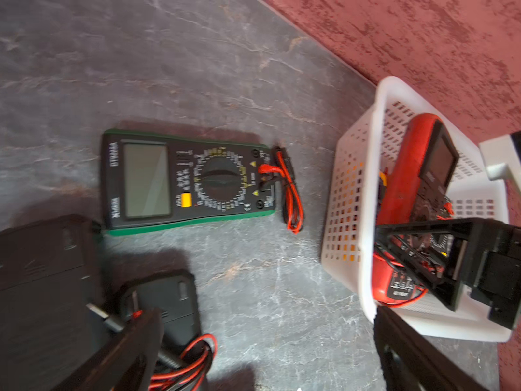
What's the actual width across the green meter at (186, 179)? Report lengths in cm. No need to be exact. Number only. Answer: 8
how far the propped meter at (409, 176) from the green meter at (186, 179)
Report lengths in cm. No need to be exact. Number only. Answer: 22
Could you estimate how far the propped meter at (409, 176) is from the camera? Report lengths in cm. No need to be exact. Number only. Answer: 22
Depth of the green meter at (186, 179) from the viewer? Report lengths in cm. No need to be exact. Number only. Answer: 21
